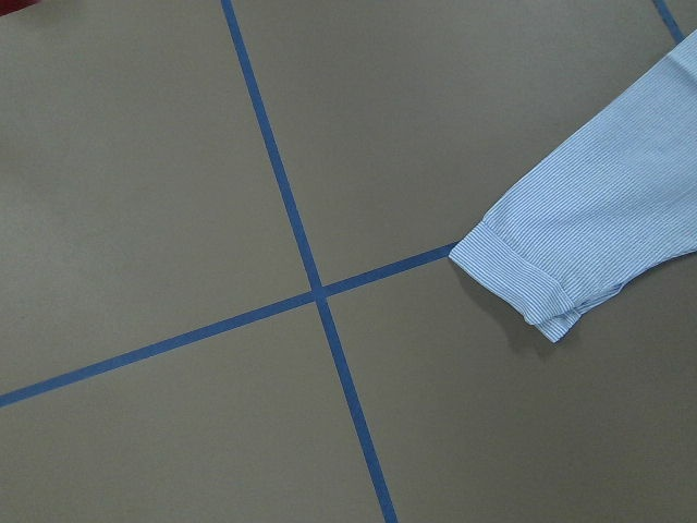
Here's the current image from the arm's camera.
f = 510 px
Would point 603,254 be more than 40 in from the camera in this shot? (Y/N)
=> N
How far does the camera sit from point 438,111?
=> 18.9 in
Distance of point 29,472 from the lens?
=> 17.1 in
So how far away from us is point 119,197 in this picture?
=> 19.0 in
